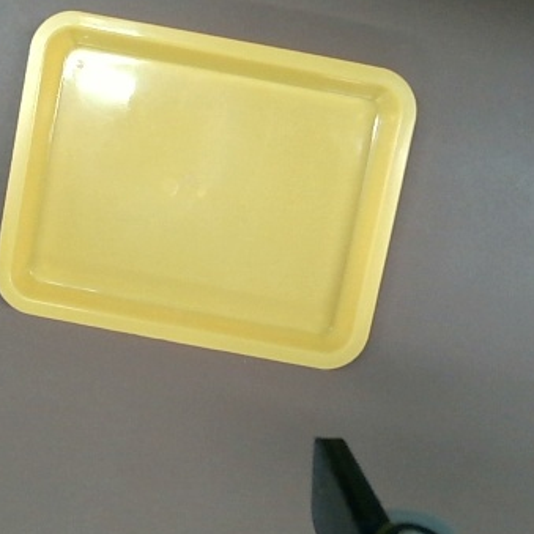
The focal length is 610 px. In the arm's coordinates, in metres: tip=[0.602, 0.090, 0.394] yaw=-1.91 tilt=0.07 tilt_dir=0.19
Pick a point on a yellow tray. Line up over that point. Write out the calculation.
Yellow tray: pixel (205, 181)
Spot straight below the gripper: (179, 267)
Gap right in the image: about 0.025 m
Gap up in the image: about 0.078 m
Image right, in the arm's axes = (cos(yaw), sin(yaw)) = (cos(-1.91), sin(-1.91)) = (-0.333, -0.943)
Image up, in the arm's axes = (-sin(yaw), cos(yaw)) = (0.943, -0.333)
Move = gap right * image right + gap up * image up = 0.025 * (-0.333, -0.943) + 0.078 * (0.943, -0.333) = (0.065, -0.050) m
New position = tip + move = (0.602, 0.090) + (0.065, -0.050) = (0.667, 0.040) m
Distance to move = sqrt(0.065^2 + (-0.050)^2) = 0.082 m
Lined up already (within 0.02 m)? 0.082 >= 0.02, so no
